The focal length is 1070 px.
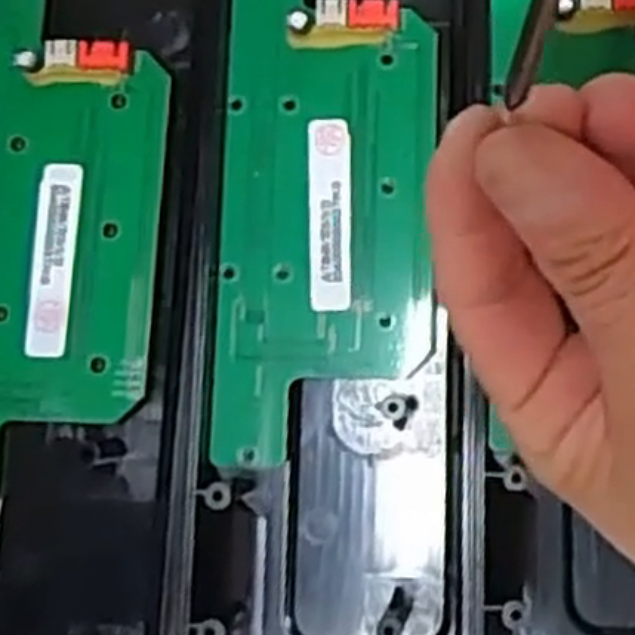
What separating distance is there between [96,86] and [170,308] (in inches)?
2.41

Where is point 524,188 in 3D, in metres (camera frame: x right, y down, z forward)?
(0.030, -0.019, 0.153)

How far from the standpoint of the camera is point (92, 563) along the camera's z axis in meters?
0.289

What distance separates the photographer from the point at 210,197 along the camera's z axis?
0.282 meters

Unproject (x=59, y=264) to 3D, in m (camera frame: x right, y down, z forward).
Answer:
(-0.065, -0.014, 0.285)

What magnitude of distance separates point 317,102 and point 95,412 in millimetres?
95

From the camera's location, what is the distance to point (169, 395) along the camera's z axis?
28.7 cm

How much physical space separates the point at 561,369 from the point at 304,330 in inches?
3.81

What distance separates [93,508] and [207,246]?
7.2 cm

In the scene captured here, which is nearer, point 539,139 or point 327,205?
point 539,139

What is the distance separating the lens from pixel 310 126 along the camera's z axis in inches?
10.91

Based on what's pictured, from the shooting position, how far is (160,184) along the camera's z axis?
0.286 m

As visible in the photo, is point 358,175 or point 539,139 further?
point 358,175

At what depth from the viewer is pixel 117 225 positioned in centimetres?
28.4

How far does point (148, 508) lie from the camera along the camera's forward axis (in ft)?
0.938

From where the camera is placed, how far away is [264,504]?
27.8cm

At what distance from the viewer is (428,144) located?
0.274 metres

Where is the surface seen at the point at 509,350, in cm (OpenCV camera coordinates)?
(3.4, 0.6, 19.0)

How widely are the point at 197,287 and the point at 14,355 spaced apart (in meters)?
0.048

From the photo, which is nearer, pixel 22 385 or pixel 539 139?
pixel 539 139

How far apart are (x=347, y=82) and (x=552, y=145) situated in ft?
0.428
